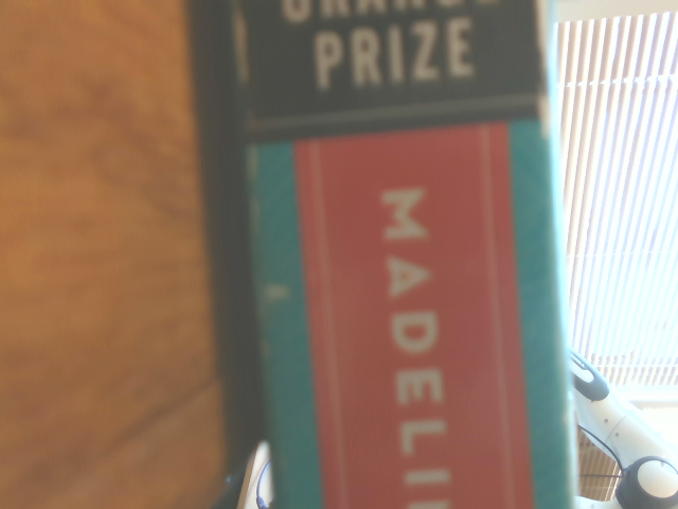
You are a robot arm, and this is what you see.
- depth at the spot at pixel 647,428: 1.24 metres
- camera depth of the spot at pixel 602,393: 1.30 metres
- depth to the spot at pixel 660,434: 1.23 metres
